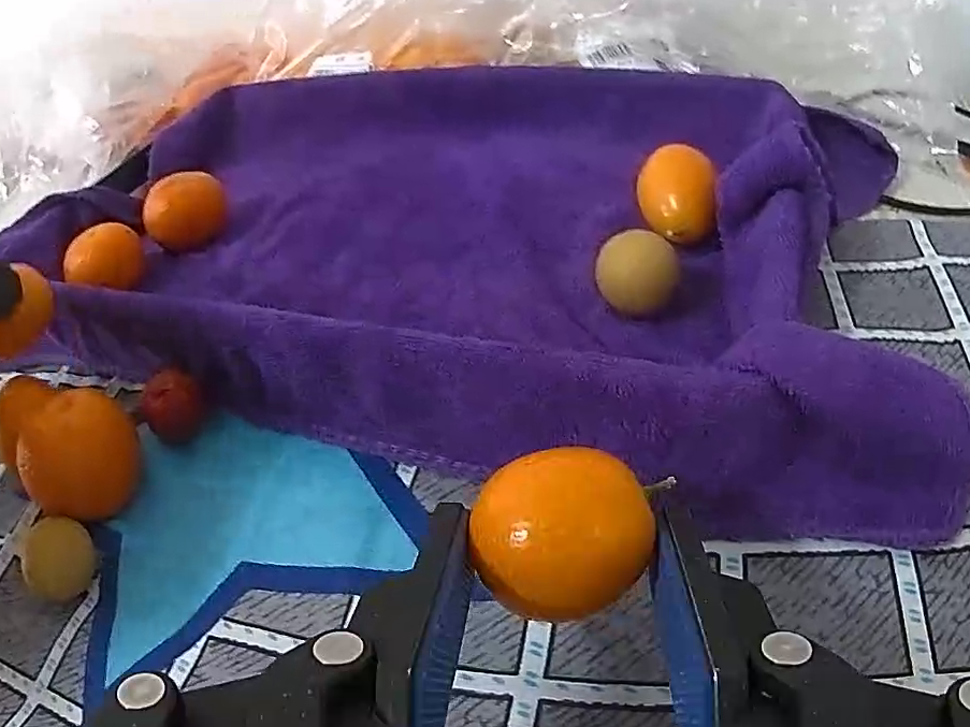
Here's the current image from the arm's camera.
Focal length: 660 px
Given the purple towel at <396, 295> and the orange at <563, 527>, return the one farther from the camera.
the purple towel

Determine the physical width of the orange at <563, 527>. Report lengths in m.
~0.031 meters

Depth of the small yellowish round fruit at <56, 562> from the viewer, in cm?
~13.5 centimeters

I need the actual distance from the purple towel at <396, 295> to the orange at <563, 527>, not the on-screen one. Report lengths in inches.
~5.7 inches

